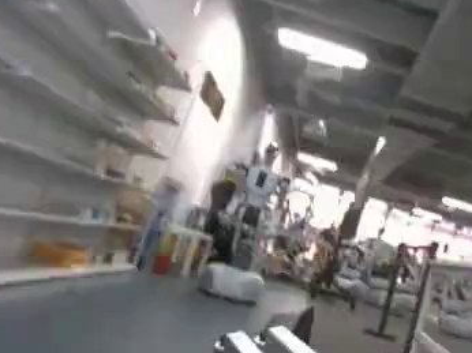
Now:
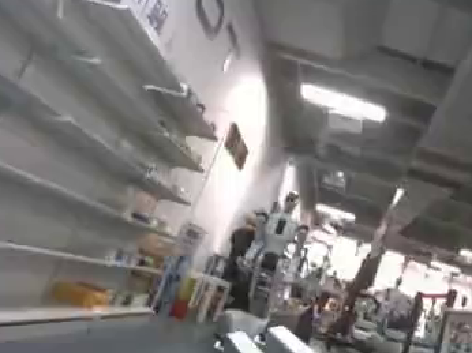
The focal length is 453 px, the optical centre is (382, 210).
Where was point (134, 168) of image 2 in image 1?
[103, 123]
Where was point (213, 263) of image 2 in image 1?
[194, 217]
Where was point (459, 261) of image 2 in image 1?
[440, 208]
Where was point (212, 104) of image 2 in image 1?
[183, 52]
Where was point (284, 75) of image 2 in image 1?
[259, 19]
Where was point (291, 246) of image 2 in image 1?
[273, 197]
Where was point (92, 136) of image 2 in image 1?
[55, 91]
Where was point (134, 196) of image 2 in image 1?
[106, 152]
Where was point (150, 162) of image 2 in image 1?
[121, 116]
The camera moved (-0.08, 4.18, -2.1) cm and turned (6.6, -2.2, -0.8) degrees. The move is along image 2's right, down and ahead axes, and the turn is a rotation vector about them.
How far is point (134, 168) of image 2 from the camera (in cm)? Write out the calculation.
In image 1: (103, 123)
Lens distortion: small
Corrected for the turn = (103, 123) rotated by (-6.6, 2.2, 0.8) degrees = (131, 174)
Disparity in y = 174 - 168 = 6 px, too small to triangulate
Depth by eye ~ 310.1 cm
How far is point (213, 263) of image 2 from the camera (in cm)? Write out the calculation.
In image 1: (194, 217)
Lens distortion: small
Corrected for the turn = (194, 217) rotated by (-6.6, 2.2, 0.8) degrees = (212, 267)
Disparity in y = 267 - 263 = 4 px, too small to triangulate
Depth by eye ~ 615.9 cm
